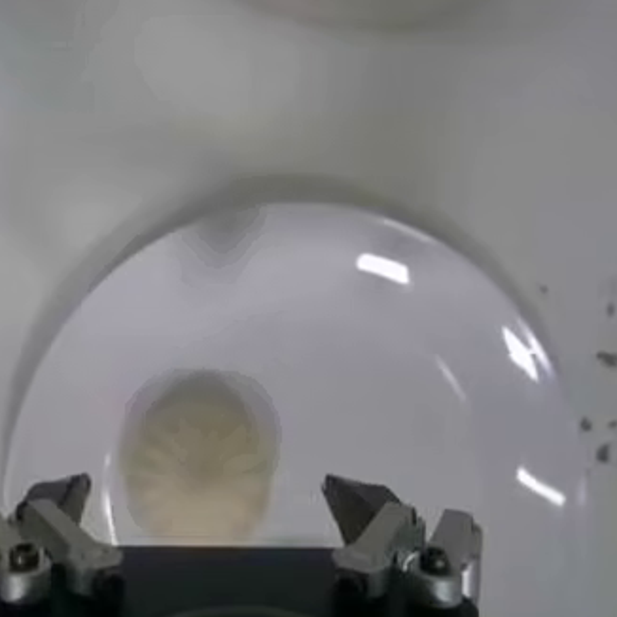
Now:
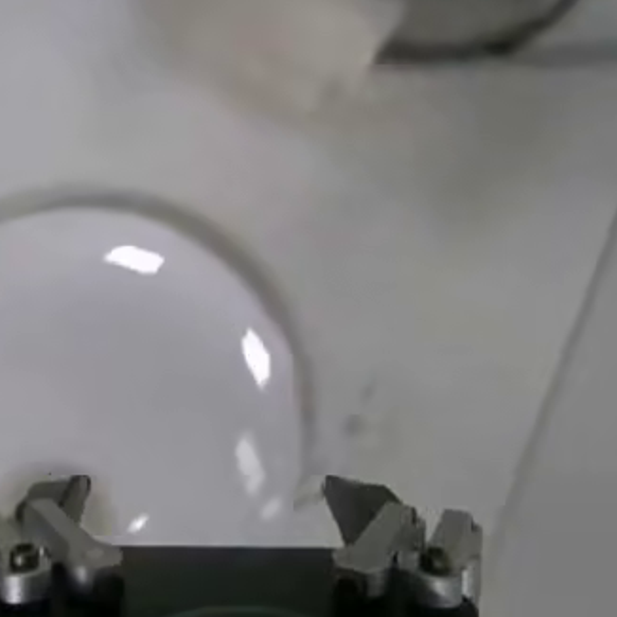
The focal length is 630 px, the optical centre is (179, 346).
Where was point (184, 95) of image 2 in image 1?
[258, 38]
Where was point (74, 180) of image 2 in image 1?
[168, 190]
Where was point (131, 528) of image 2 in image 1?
hidden
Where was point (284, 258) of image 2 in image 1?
[452, 185]
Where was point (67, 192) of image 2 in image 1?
[164, 207]
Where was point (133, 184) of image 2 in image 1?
[238, 167]
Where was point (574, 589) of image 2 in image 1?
out of view
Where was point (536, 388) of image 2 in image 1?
out of view
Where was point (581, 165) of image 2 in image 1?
out of view
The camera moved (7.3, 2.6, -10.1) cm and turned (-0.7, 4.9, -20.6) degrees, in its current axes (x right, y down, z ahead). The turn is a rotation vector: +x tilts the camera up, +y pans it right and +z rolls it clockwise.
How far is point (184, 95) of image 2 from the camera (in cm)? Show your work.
In image 1: (258, 38)
Lens distortion: small
Corrected for the turn = (258, 38) rotated by (0.7, -4.9, 20.6) degrees = (309, 71)
Disparity in x = 309 - 184 = 125 px
Pixels from centre = 309 - 179 = 130 px
Depth = (focal length · move right - pixels from centre · move ahead) / disparity = (630 · 7.3 - 130 · (-10.1)) / 125 = (4599 - (-1313)) / 125 = 5912 / 125 = 47.3 cm
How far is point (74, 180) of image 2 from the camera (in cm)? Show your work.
In image 1: (168, 190)
Lens distortion: small
Corrected for the turn = (168, 190) rotated by (0.7, -4.9, 20.6) degrees = (172, 178)
Disparity in x = 172 - 74 = 98 px
Pixels from centre = 172 - 179 = -7 px
Depth = (focal length · move right - pixels from centre · move ahead) / disparity = (630 · 7.3 - (-7) · (-10.1)) / 98 = (4599 - 70.7) / 98 = 4528.3 / 98 = 46.2 cm
